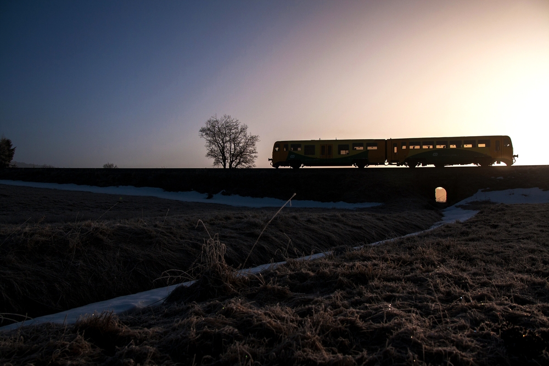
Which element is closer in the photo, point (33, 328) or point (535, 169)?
point (33, 328)

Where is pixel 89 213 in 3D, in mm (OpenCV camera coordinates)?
(-8821, 1468, 15383)

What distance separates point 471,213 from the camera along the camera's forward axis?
1823cm

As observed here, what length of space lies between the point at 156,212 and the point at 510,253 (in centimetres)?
1521

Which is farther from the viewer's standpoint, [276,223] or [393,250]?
[276,223]

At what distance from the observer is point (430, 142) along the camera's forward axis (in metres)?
30.1

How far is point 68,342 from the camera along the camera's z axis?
9.27 feet

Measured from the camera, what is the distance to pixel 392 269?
4973 mm

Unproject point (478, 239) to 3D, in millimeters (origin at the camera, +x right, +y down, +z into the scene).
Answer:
(4877, 1352, 7703)

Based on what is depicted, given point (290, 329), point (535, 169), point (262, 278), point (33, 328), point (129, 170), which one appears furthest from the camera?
point (129, 170)

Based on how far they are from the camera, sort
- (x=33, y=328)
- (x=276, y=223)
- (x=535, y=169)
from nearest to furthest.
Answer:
(x=33, y=328) < (x=276, y=223) < (x=535, y=169)

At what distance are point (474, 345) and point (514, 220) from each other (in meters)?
11.0

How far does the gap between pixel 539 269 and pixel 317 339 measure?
3.93m

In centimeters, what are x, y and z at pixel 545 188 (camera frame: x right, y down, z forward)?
(1953, 40, 2322)

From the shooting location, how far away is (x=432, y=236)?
862 cm

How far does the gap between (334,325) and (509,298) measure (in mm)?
2083

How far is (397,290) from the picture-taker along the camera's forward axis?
392cm

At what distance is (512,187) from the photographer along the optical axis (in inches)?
960

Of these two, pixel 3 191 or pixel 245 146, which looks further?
pixel 245 146

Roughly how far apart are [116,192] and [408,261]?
2944cm

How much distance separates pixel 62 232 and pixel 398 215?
14175 mm

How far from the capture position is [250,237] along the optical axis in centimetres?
918

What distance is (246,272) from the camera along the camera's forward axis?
497 cm
